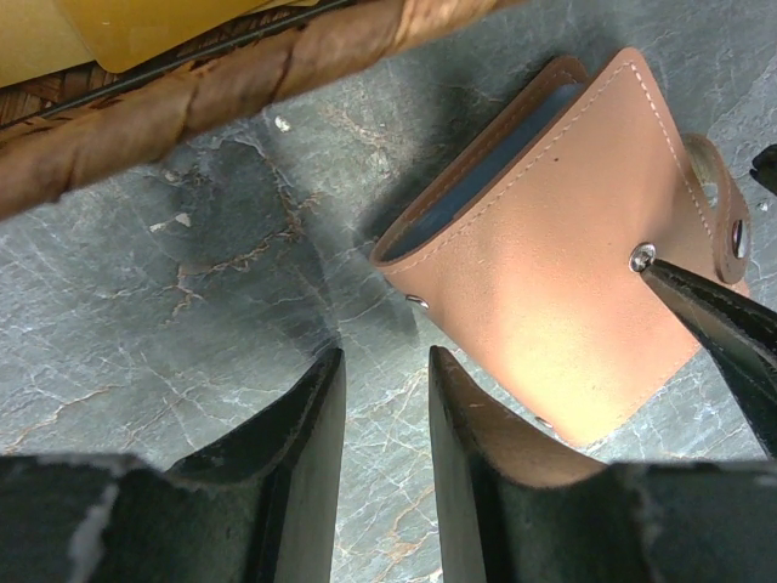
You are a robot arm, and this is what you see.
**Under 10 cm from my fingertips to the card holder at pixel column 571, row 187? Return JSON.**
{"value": true}

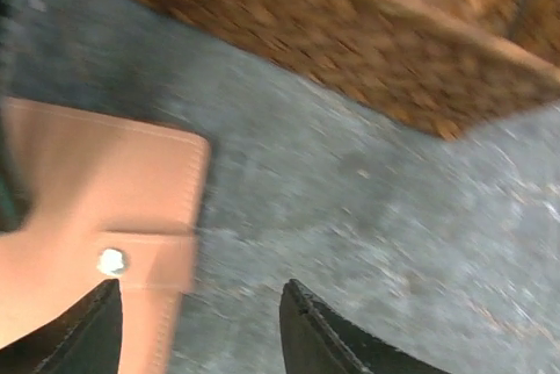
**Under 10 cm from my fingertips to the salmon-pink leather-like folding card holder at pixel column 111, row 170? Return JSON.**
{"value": true}

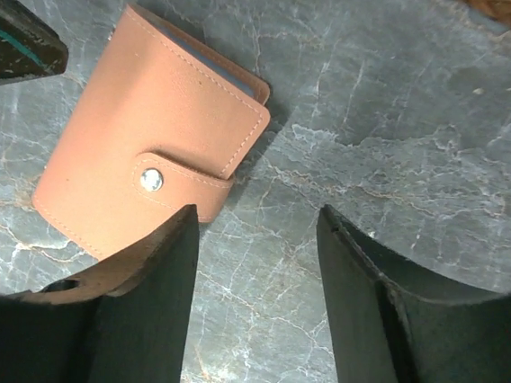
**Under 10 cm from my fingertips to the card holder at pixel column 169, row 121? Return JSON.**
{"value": true}

